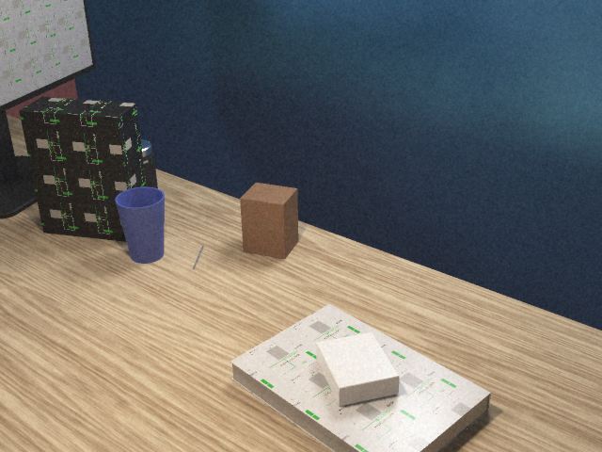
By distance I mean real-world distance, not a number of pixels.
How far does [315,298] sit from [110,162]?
37.4cm

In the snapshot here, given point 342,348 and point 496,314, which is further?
point 496,314

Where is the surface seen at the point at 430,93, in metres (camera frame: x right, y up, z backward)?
(0.236, 0.241, -1.394)

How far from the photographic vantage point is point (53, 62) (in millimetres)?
1438

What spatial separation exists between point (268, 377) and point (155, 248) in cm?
35.4

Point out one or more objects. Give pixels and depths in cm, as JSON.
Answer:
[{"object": "cup", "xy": [143, 222], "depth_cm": 111.4}, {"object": "box", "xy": [83, 163], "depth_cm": 116.3}]

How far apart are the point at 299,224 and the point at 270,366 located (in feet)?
1.32

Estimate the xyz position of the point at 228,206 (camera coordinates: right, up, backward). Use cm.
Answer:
(-12.6, 3.3, -131.8)

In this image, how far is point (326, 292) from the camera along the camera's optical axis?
1.08m

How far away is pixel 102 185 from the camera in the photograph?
1.17m

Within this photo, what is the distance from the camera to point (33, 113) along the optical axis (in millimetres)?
1142

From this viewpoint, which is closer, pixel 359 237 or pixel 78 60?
pixel 78 60

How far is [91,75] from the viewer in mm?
2031

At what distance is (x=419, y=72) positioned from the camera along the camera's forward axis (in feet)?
4.57

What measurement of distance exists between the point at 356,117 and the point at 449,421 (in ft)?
2.73

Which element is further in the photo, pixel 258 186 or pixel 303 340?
pixel 258 186

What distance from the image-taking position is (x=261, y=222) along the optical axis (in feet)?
3.75

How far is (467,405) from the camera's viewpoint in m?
0.83
